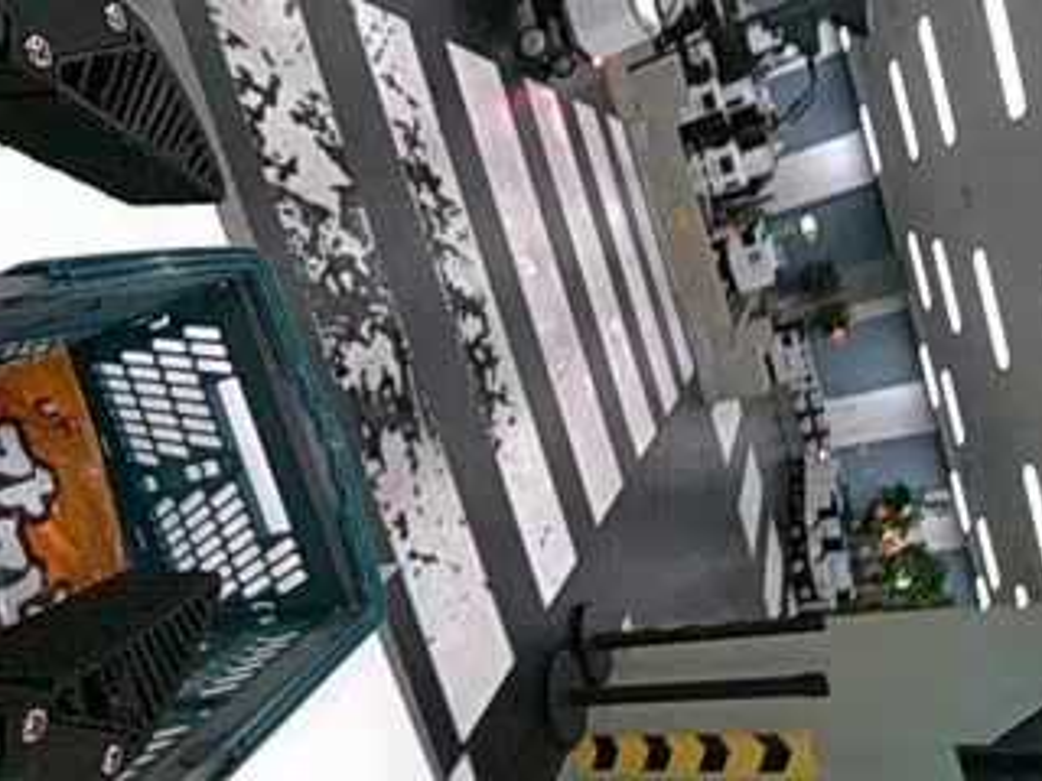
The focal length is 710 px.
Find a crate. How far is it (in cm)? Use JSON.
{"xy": [174, 327], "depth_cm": 38.0}
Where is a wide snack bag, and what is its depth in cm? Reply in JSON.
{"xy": [1, 538], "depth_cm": 30.2}
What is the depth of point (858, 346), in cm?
1215.3
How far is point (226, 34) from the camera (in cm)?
175.0
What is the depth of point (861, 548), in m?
9.351
